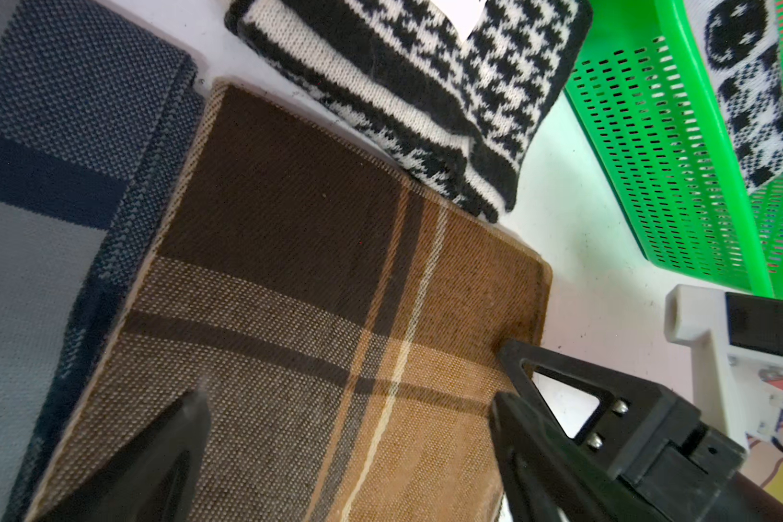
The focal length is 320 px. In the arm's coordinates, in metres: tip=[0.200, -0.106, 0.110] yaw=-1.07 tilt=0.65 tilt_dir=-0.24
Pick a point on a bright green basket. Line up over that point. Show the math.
Bright green basket: pixel (727, 237)
Going straight down, the gripper lands at: (282, 340)
Offset right in the image ≈ 0.377 m
Offset up in the image ≈ 0.042 m
Image right, in the arm's axes = (cos(yaw), sin(yaw)) = (cos(-1.07), sin(-1.07)) = (0.480, -0.877)
Image up, in the arm's axes = (-sin(yaw), cos(yaw)) = (0.877, 0.480)
Move = offset right × image right + offset up × image up = 0.377 × (0.480, -0.877) + 0.042 × (0.877, 0.480) = (0.218, -0.310) m
Goal = tip + move = (0.200, -0.106) + (0.218, -0.310) = (0.418, -0.416) m
Distance to move = √(0.218² + (-0.310)²) = 0.379 m
Lined up before moving (within 0.02 m)? 0.379 ≥ 0.02, so no
